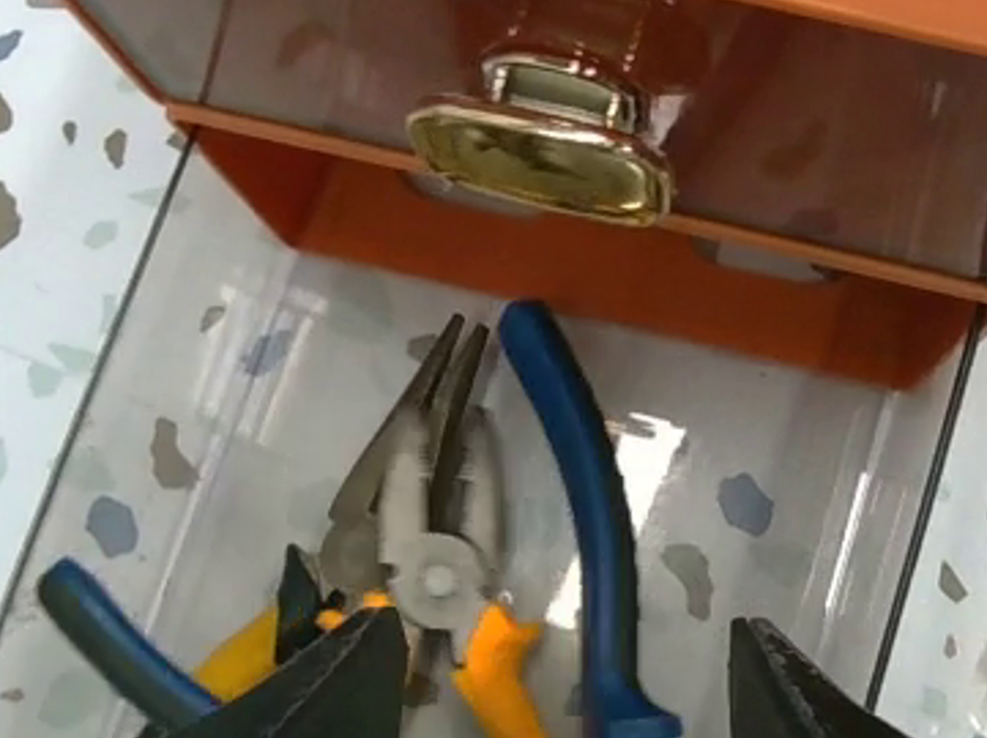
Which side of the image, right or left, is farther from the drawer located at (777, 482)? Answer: left
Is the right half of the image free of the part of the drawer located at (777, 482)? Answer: no
